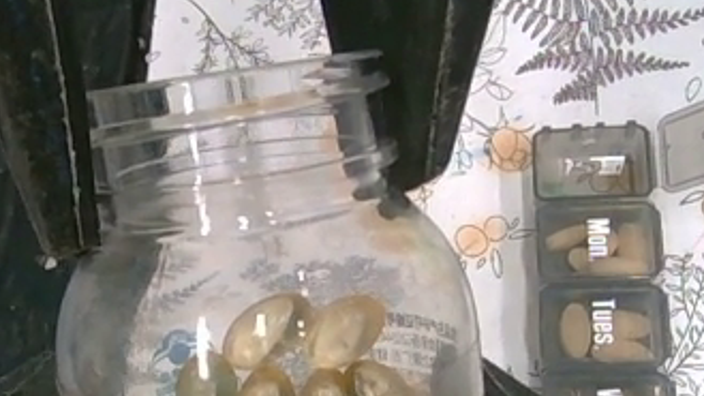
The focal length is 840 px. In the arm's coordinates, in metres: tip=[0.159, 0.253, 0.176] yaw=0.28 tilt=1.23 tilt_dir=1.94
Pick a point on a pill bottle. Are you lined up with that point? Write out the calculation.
Pill bottle: at (272, 392)
Where the gripper would land if it went straight down: (258, 372)
Offset right in the image ≈ 0.017 m
Offset up in the image ≈ -0.015 m
Image right, in the arm's axes = (cos(yaw), sin(yaw)) = (cos(0.28), sin(0.28)) = (0.961, 0.276)
Image up, in the arm's axes = (-sin(yaw), cos(yaw)) = (-0.276, 0.961)
Move = offset right × image right + offset up × image up = 0.017 × (0.961, 0.276) + (-0.015) × (-0.276, 0.961) = (0.020, -0.010) m
Goal = tip + move = (0.159, 0.253) + (0.020, -0.010) = (0.179, 0.243) m
Distance to move = √(0.020² + (-0.010)²) = 0.022 m
Lined up (within 0.02 m)? 0.022 ≥ 0.02, so no
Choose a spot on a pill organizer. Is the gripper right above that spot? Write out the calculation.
Pill organizer: at (604, 339)
Where the gripper would land if it went straight down: (258, 372)
Offset right in the image ≈ 0.076 m
Offset up in the image ≈ 0.036 m
Image right, in the arm's axes = (cos(yaw), sin(yaw)) = (cos(0.28), sin(0.28)) = (0.961, 0.276)
Image up, in the arm's axes = (-sin(yaw), cos(yaw)) = (-0.276, 0.961)
Move = offset right × image right + offset up × image up = 0.076 × (0.961, 0.276) + 0.036 × (-0.276, 0.961) = (0.063, 0.056) m
Goal = tip + move = (0.159, 0.253) + (0.063, 0.056) = (0.222, 0.309) m
Distance to move = √(0.063² + 0.056²) = 0.084 m
Lined up (within 0.02 m)? 0.084 ≥ 0.02, so no
